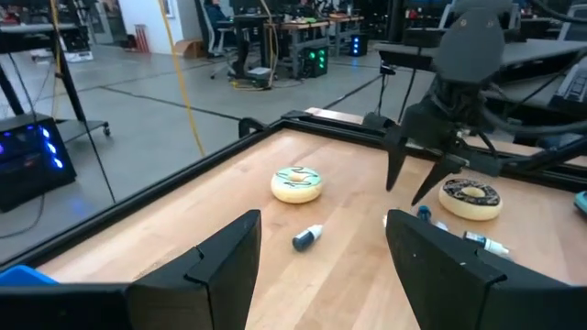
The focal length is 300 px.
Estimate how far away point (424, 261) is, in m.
0.082
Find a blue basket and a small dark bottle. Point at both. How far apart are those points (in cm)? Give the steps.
Blue basket: pixel (21, 276), depth ≈ 27.5 cm
Small dark bottle: pixel (306, 237), depth ≈ 37.2 cm
Gap in the image plane ≈ 27.0 cm
Depth gap = 37.2 - 27.5 = 9.7 cm
Distance = √(gap in the image plane² + depth gap²) = √(27.0² + 9.7²) = 28.7 cm
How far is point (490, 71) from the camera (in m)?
0.288
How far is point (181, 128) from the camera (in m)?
2.929
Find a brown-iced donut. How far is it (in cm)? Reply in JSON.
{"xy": [470, 198], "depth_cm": 42.2}
